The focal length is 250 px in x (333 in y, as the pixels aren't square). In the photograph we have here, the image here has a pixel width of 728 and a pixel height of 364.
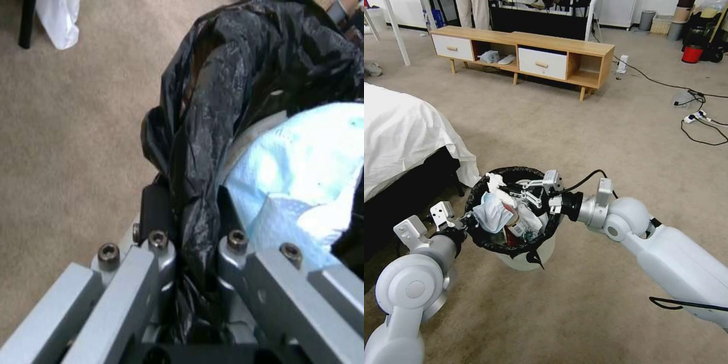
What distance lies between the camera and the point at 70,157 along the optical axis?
543 mm

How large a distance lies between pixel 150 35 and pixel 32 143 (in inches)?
22.78

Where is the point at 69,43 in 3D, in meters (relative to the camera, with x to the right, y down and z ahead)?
(-0.310, -0.285, 0.645)

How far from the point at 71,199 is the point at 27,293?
165mm

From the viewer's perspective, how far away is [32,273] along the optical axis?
0.42 metres

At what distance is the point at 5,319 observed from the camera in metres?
0.38

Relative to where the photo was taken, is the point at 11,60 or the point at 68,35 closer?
the point at 11,60

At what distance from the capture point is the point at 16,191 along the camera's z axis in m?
0.45

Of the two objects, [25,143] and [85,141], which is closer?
[25,143]

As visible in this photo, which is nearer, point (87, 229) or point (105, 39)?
point (87, 229)

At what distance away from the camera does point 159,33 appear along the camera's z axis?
3.126 ft

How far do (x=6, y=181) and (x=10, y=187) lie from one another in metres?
0.01

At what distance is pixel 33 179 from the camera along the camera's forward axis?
47.6cm

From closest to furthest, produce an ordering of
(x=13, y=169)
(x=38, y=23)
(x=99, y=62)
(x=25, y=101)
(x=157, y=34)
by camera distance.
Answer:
1. (x=13, y=169)
2. (x=25, y=101)
3. (x=38, y=23)
4. (x=99, y=62)
5. (x=157, y=34)

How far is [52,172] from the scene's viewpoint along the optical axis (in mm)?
506

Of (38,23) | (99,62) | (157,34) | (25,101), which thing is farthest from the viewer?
(157,34)

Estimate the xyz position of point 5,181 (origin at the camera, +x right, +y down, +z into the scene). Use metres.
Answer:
(-0.341, -0.001, 0.443)

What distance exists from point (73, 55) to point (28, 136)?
24.5 centimetres

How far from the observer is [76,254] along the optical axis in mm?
482

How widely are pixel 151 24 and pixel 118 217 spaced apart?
0.64 meters

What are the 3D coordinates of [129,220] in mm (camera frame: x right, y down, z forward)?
(-127, 69, 585)

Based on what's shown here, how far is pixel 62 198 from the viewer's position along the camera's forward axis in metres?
0.50

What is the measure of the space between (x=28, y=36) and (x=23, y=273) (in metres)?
0.42
